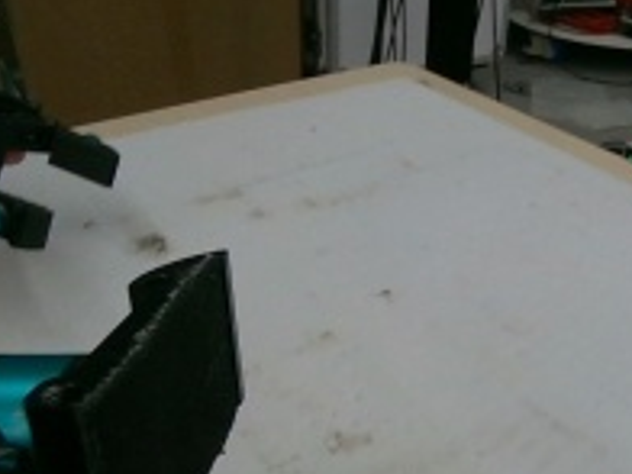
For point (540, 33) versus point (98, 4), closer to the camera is point (98, 4).
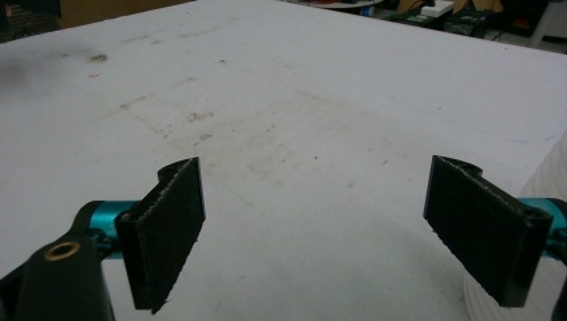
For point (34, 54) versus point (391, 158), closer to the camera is point (391, 158).
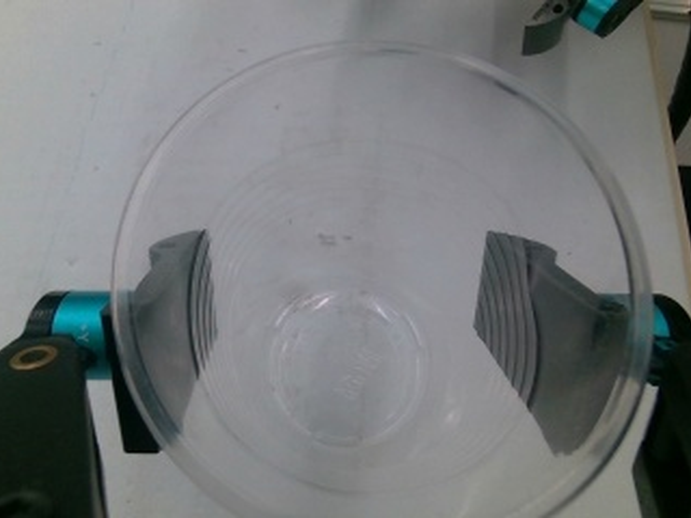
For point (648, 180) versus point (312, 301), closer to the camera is point (312, 301).
